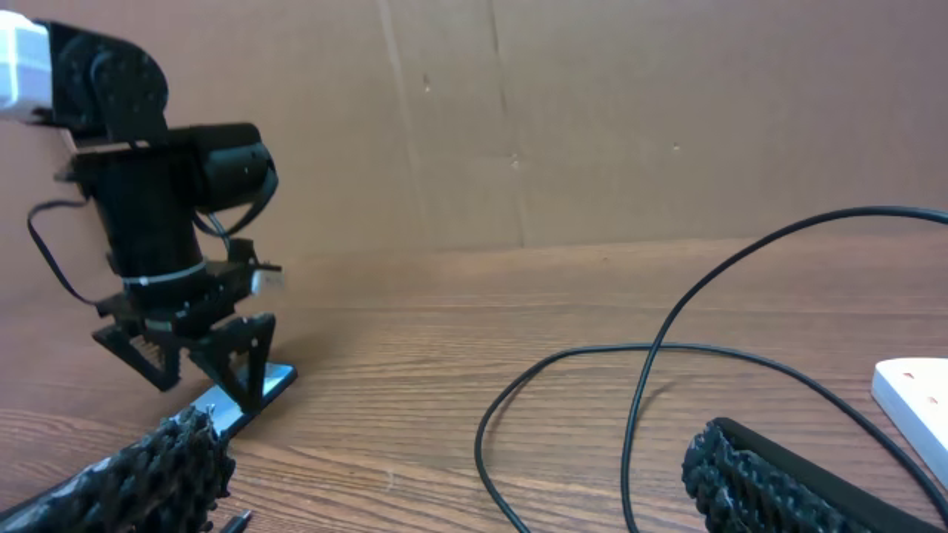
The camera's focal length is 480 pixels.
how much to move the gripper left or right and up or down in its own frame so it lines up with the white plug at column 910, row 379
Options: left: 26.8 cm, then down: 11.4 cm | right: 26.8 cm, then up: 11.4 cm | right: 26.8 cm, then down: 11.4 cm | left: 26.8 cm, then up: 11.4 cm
right: 26.8 cm, then down: 11.4 cm
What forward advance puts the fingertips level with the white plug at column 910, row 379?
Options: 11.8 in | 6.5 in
6.5 in
